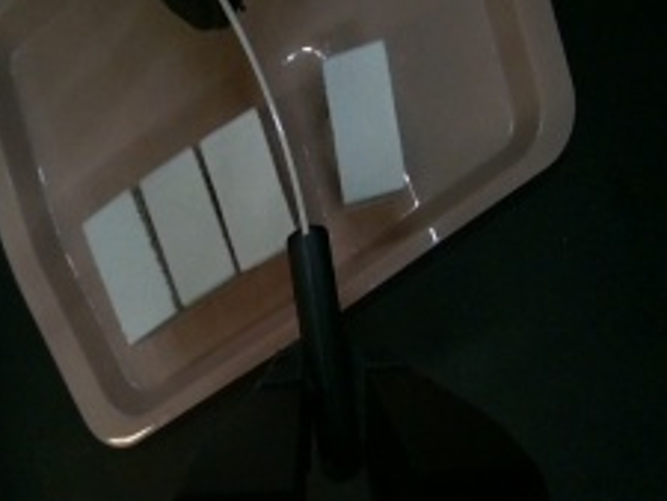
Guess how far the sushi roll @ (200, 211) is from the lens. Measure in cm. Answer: 14.6 cm
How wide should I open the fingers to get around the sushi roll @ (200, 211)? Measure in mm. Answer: 20 mm
